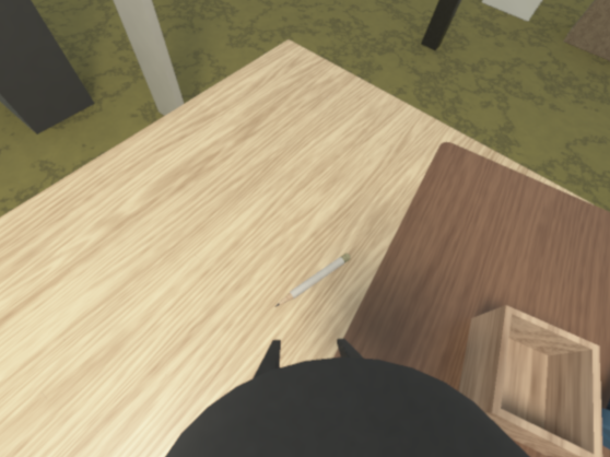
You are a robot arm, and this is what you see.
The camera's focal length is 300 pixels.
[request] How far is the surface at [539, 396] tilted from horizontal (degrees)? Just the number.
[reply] 1
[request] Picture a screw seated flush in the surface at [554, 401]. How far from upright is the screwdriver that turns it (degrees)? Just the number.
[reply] 90
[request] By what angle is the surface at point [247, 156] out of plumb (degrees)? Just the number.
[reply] 90
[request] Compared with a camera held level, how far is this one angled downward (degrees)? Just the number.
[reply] 60
